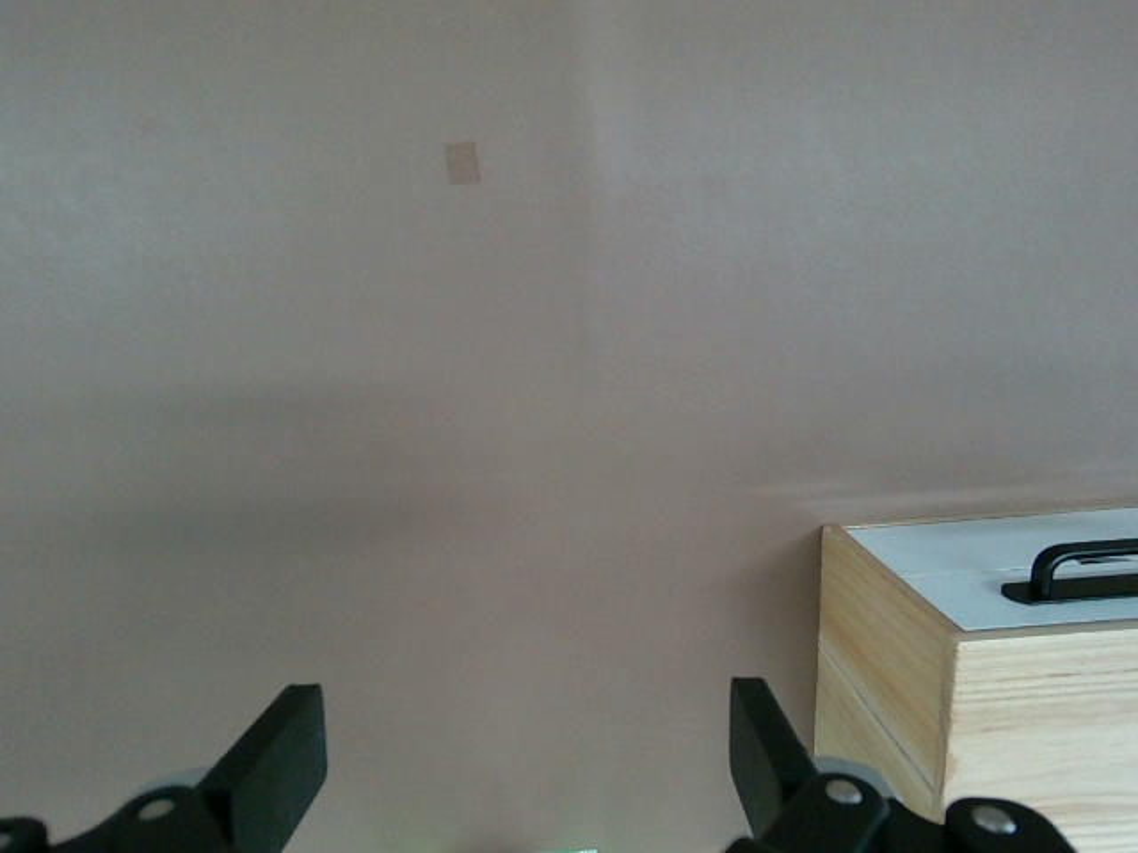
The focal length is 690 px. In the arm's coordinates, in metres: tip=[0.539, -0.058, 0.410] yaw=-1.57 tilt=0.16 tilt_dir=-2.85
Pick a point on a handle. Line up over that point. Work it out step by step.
Handle: at (1041, 590)
Going straight down, the gripper lands at: (538, 389)
Error right in the image ~ 0.333 m
Error up in the image ~ -0.116 m
Image right, in the arm's axes = (cos(yaw), sin(yaw)) = (cos(-1.57), sin(-1.57)) = (0.001, -1.000)
Image up, in the arm's axes = (-sin(yaw), cos(yaw)) = (1.000, 0.001)
Move = error right * image right + error up * image up = 0.333 * (0.001, -1.000) + (-0.116) * (1.000, 0.001) = (-0.116, -0.333) m
Target = tip + move = (0.539, -0.058) + (-0.116, -0.333) = (0.423, -0.391) m
Length of the move = sqrt((-0.116)**2 + (-0.333)**2) = 0.353 m
Already lined up (within 0.02 m)? 0.353 >= 0.02, so no
